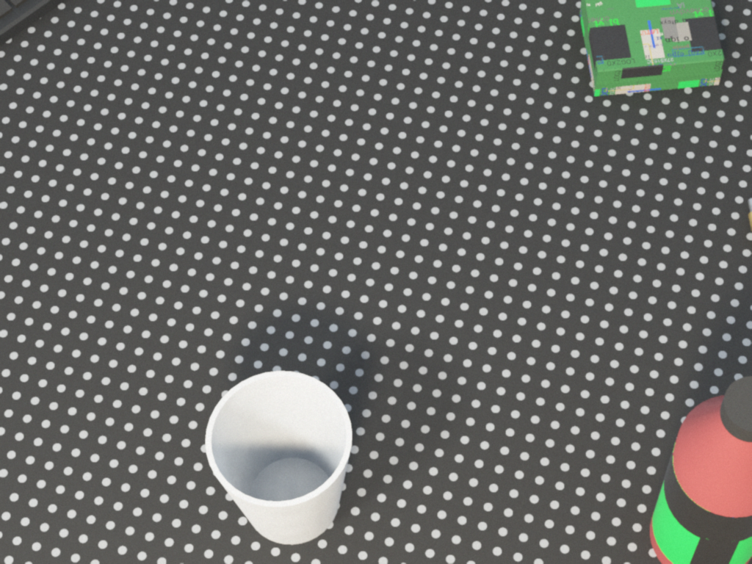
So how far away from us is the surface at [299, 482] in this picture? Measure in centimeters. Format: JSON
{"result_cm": 100.9}

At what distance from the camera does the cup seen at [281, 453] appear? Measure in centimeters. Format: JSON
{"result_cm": 101.1}

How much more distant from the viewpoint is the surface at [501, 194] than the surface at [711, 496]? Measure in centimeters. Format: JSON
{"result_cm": 24.1}

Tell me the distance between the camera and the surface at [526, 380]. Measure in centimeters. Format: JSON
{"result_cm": 104.0}

